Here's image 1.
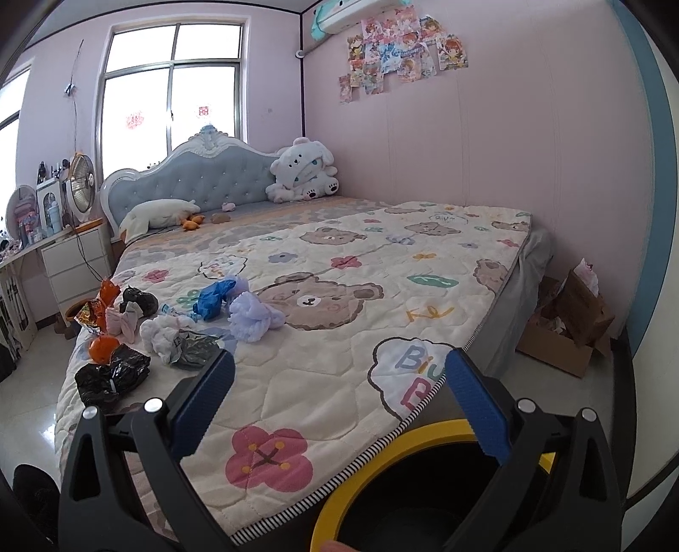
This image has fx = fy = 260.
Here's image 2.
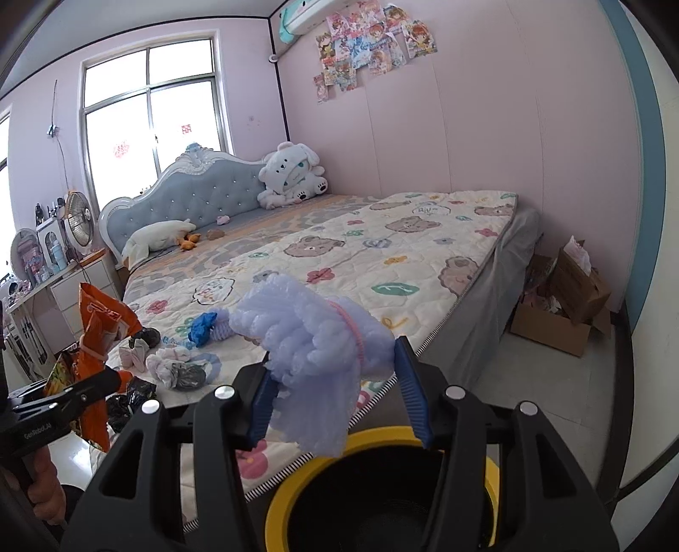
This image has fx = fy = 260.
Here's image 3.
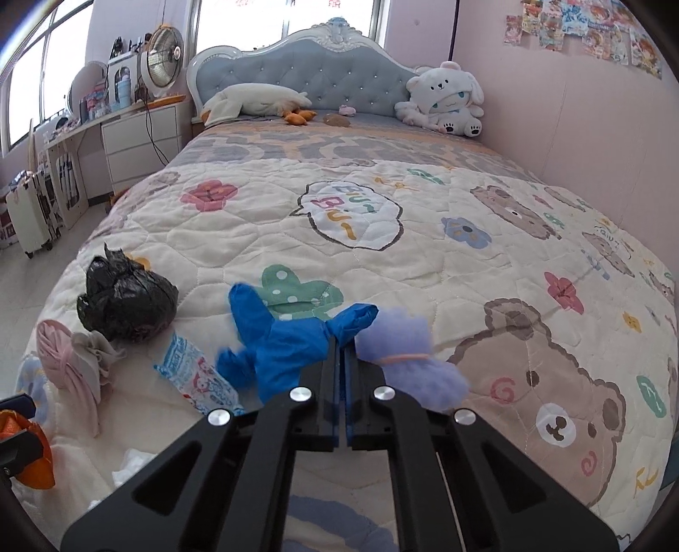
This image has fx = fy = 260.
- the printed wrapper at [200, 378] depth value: 130 millimetres
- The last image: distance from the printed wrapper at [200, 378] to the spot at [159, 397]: 35 millimetres
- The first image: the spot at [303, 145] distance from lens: 2096 millimetres
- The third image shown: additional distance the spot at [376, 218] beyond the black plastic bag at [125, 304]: 210 millimetres
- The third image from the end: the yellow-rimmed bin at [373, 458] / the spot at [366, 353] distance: 149 millimetres
